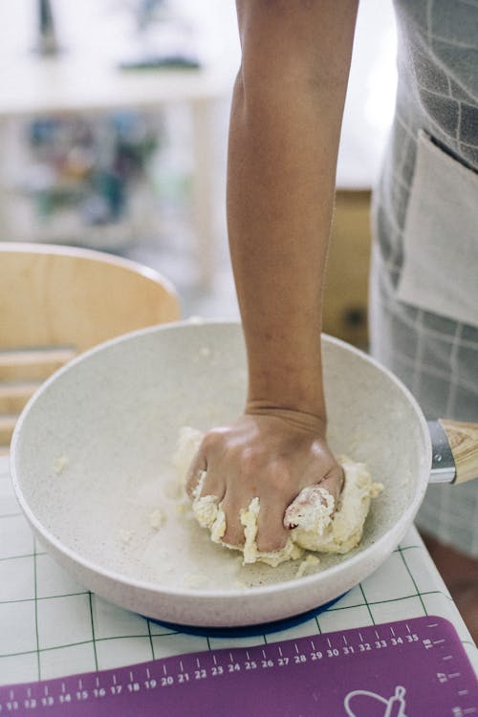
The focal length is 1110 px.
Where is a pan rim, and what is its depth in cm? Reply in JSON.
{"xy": [216, 593], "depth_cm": 68.7}
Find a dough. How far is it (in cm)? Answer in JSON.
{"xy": [298, 511], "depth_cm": 78.0}
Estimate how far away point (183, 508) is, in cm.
85.7
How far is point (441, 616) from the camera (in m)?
0.770
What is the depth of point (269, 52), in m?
0.742
